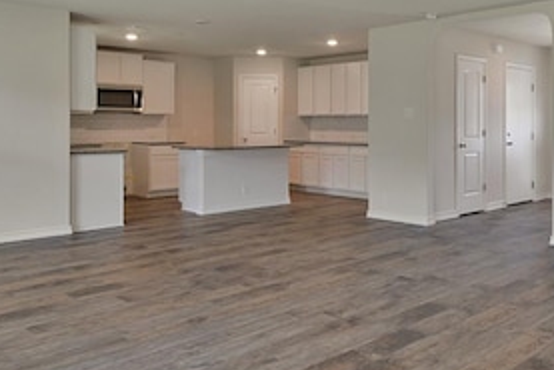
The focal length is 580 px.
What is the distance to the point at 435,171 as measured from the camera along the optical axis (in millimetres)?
6826

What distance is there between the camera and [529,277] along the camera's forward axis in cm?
442

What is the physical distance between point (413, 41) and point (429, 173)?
162 centimetres

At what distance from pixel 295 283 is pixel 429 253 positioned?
152 centimetres

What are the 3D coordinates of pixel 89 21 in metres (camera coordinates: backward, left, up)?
(-7.30, 2.19, 1.98)

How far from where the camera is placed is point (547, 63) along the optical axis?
8.57 metres

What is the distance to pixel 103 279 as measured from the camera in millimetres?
4950

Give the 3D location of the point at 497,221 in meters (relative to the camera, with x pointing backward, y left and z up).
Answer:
(-6.92, -2.75, -0.45)

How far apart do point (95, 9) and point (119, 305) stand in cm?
367

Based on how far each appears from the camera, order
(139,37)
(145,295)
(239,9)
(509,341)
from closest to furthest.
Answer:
(509,341) < (145,295) < (239,9) < (139,37)

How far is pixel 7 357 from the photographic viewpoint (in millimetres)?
3396

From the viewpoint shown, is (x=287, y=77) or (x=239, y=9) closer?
(x=239, y=9)

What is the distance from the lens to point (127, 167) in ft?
33.6

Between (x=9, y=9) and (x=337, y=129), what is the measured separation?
5.82m

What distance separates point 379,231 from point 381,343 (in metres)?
3.40

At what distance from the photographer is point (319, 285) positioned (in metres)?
4.50

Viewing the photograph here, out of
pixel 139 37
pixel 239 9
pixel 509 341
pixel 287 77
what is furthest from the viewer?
pixel 287 77

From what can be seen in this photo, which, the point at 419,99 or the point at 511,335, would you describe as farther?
the point at 419,99

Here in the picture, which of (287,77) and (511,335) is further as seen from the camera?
(287,77)

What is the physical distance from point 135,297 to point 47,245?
7.66 feet

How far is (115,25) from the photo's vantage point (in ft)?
24.8

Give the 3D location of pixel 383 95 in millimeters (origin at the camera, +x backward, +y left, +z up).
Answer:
(-7242, -1376, 1156)

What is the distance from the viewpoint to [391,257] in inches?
208
